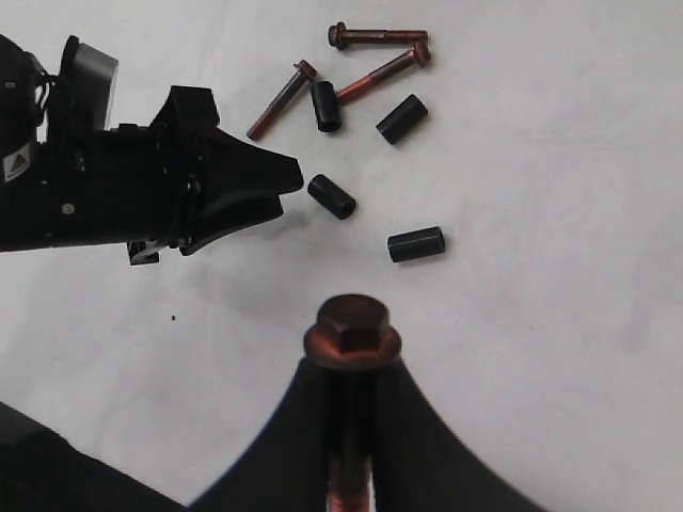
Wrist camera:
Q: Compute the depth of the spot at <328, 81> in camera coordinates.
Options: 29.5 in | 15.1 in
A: 15.1 in
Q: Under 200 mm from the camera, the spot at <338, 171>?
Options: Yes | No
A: No
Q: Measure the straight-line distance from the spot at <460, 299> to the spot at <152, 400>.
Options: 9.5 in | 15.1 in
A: 9.5 in
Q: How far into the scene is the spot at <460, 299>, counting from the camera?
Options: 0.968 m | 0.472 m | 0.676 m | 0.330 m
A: 0.330 m
